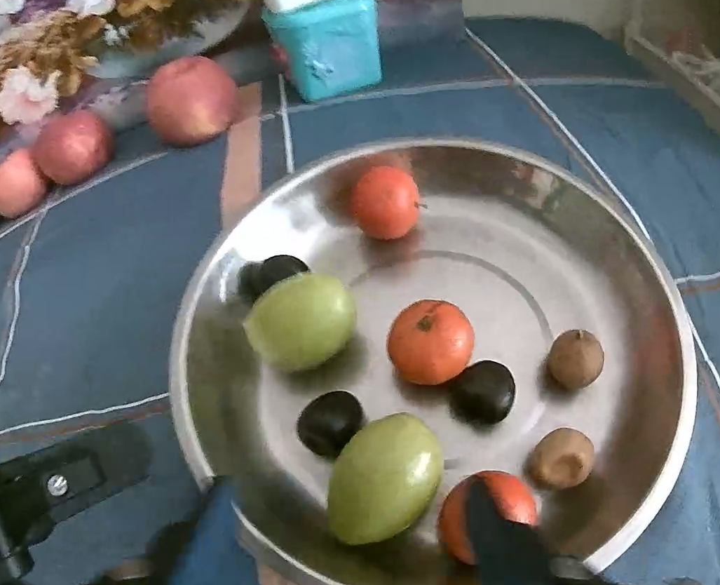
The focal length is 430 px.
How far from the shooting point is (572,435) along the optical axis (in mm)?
144

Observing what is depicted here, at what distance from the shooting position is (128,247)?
26.0cm

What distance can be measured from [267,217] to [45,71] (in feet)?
1.079

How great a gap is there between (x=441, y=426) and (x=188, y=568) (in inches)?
5.04

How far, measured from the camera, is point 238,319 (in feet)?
0.671

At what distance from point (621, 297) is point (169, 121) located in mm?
320

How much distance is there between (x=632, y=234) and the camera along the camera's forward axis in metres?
0.179

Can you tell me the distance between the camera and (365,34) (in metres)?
0.291

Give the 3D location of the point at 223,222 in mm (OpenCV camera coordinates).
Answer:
(-81, -44, 250)

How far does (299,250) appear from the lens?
0.229 m

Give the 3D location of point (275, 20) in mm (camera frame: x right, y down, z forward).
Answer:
(-59, -208, 273)

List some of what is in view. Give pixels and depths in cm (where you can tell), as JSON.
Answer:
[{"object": "metal plate", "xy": [656, 283], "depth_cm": 16.5}, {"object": "orange fruit", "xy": [512, 498]}, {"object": "teal box", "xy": [329, 50], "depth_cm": 29.3}]

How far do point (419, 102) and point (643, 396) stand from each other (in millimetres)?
255

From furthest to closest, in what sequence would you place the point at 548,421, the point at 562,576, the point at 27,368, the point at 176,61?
the point at 176,61 → the point at 27,368 → the point at 548,421 → the point at 562,576

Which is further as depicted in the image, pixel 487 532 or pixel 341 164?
pixel 341 164

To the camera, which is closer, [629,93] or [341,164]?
[341,164]

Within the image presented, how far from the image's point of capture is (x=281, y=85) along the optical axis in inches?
14.13

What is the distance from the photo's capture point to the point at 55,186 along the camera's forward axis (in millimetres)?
339
